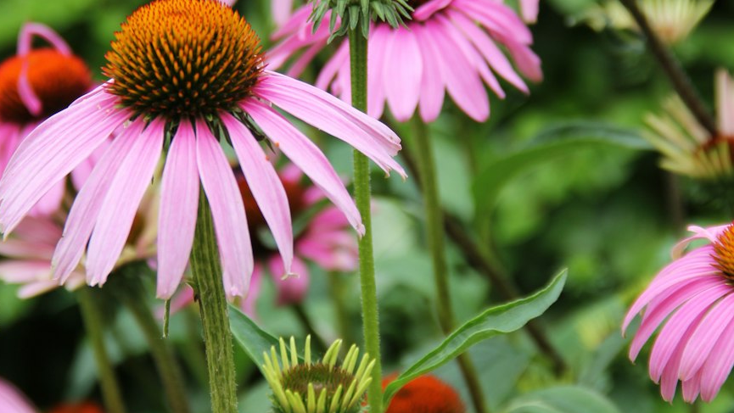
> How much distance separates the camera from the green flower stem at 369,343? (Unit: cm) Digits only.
49.6
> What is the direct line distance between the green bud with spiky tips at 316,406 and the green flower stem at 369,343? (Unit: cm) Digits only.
4.0
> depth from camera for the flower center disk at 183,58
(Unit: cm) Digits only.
48.1
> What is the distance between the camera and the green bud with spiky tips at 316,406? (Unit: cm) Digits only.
45.8
